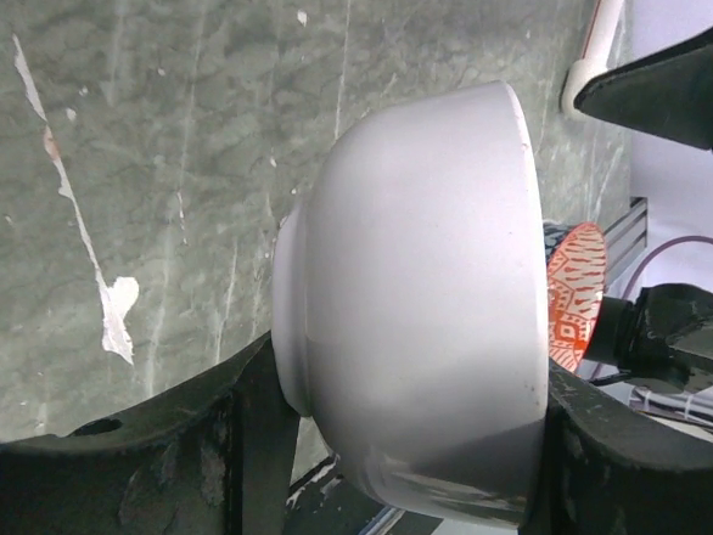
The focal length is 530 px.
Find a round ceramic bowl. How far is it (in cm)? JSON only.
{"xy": [408, 331], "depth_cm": 9.1}
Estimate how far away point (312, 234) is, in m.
0.102
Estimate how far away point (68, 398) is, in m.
0.185
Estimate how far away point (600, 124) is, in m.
0.551
